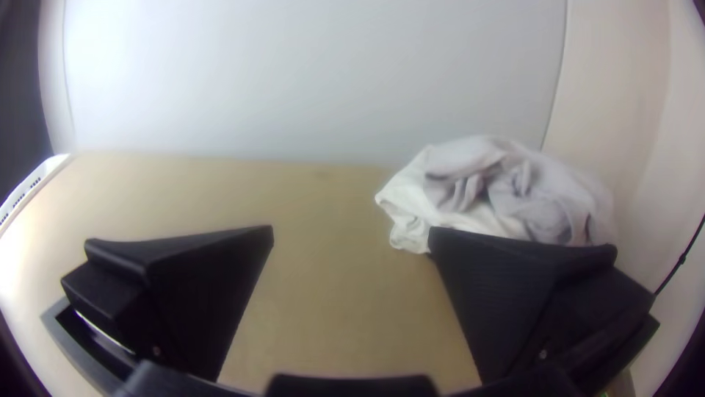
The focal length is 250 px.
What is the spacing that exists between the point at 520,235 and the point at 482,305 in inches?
7.02

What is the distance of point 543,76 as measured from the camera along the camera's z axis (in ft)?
1.635

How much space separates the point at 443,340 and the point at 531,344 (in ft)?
0.719

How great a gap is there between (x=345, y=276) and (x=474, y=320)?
0.234 metres

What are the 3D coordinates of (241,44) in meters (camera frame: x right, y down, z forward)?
(-0.251, -0.280, 0.481)

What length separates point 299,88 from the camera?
53.4 cm

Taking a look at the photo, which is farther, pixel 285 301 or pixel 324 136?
pixel 324 136

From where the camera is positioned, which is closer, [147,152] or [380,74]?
[380,74]

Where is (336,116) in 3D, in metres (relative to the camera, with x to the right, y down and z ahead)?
(-0.038, -0.118, 0.566)

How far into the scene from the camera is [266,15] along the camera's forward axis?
45.2 centimetres

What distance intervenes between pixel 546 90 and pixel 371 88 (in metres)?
0.488

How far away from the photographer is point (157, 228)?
0.303 metres

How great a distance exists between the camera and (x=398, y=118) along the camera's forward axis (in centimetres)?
56.9

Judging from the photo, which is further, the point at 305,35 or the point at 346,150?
the point at 346,150

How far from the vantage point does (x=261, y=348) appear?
0.617 feet

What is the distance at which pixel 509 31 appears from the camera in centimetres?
45.3

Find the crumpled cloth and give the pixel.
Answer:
[507,190]

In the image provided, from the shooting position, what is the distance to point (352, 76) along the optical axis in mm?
522
